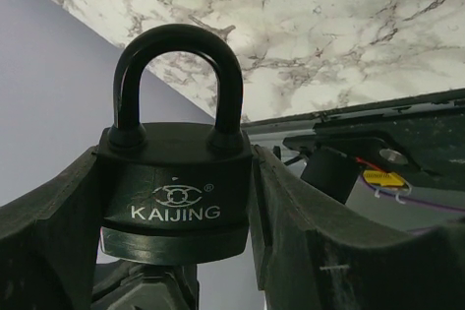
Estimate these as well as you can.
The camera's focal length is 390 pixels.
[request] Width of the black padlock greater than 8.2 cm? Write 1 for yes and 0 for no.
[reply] 0
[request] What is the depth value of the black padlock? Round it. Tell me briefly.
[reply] Approximately 13 cm.
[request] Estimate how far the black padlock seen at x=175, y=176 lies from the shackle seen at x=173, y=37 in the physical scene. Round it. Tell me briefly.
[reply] It comes to 5 cm.
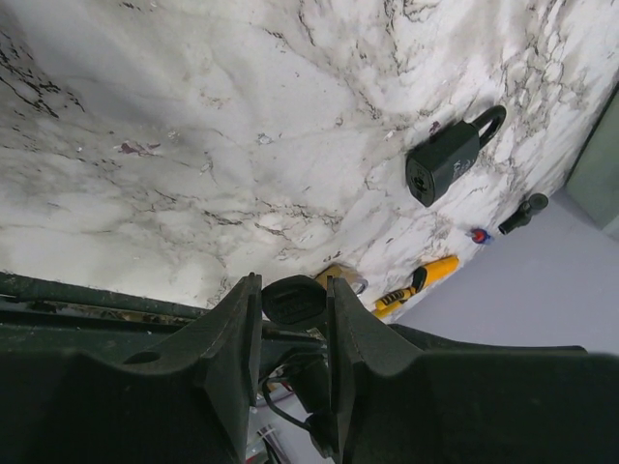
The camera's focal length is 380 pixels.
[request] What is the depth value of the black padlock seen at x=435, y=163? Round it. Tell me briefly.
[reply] Approximately 26 cm.
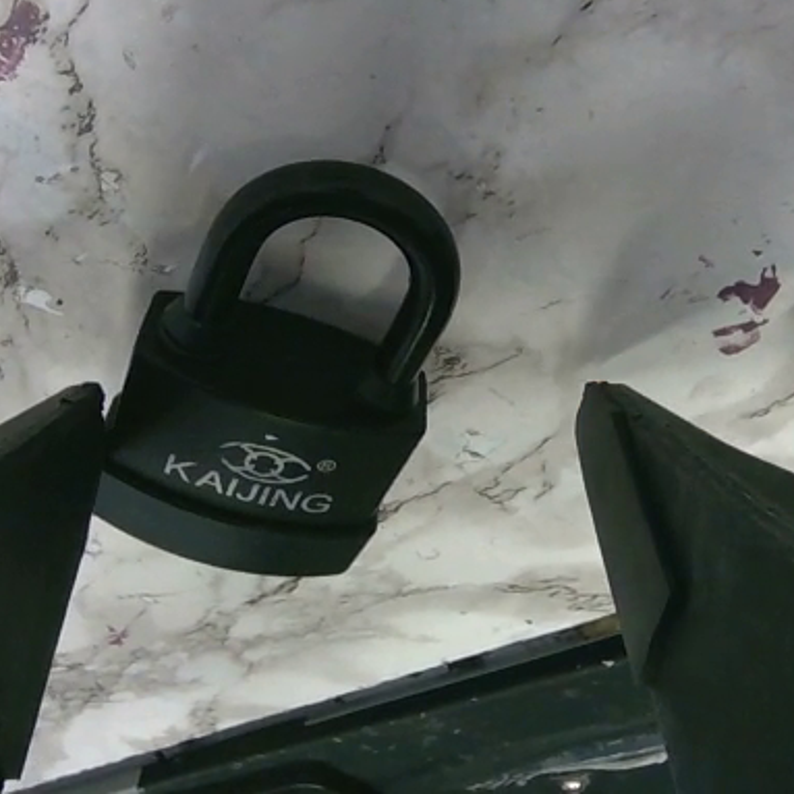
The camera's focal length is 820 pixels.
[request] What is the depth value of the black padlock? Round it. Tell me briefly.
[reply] Approximately 14 cm.
